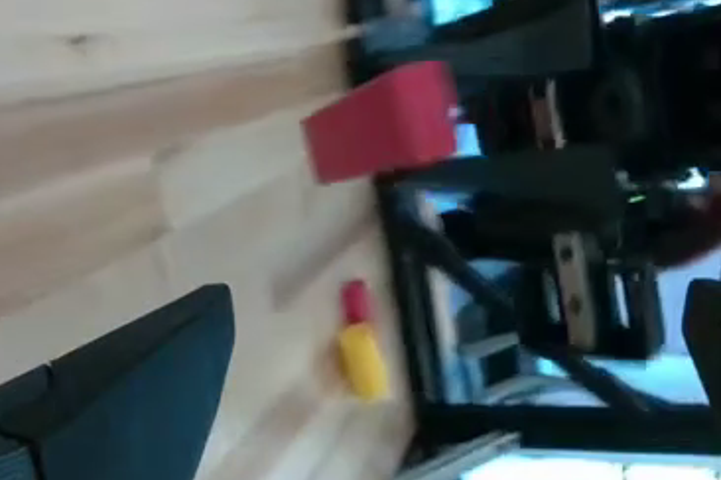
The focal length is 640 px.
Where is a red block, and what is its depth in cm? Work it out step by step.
Location: (383, 132)
Endpoints: (372, 81), (394, 169)
Apparent size = √((394 - 372)² + (169 - 81)²) = 91 px
Actual size ≈ 2.4 cm
Distance = focal length × actual size / apparent size = 640 × 2.4 / 91 = 16.9 cm
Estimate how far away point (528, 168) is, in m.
0.199
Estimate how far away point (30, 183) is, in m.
0.260
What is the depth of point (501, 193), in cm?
19.8
